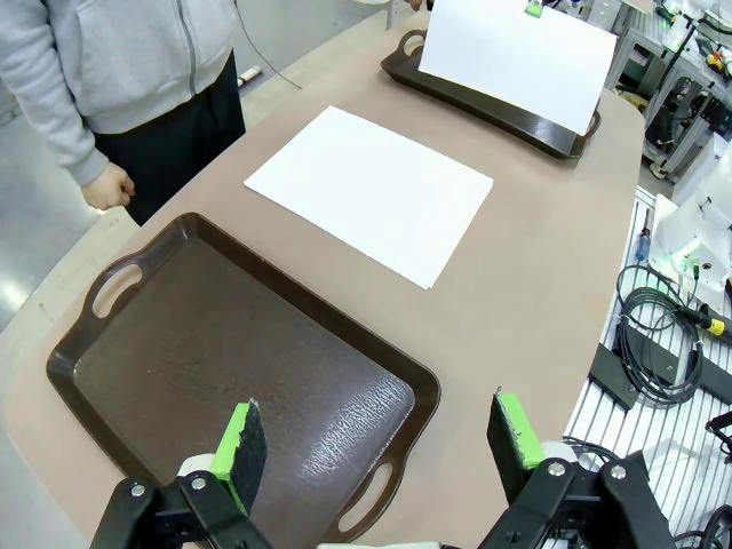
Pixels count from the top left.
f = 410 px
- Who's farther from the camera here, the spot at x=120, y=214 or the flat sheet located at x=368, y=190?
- The spot at x=120, y=214
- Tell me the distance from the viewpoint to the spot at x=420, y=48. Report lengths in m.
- Approx. 0.749 m
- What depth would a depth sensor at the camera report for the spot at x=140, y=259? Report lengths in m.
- Approx. 0.465 m
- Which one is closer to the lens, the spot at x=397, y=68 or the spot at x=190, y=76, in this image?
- The spot at x=190, y=76
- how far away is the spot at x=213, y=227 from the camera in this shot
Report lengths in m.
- Approx. 0.489 m
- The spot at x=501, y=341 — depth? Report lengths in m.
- Approx. 0.467 m
